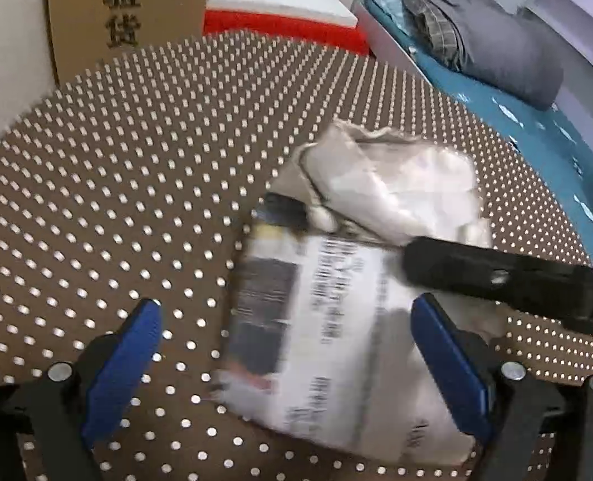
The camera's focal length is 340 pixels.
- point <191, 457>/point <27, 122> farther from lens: Point <27, 122>
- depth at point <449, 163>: 13.5 cm
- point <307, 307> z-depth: 14.2 cm
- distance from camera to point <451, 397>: 7.9 cm
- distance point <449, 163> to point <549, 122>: 169.2 cm
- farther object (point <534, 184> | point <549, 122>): Point <549, 122>
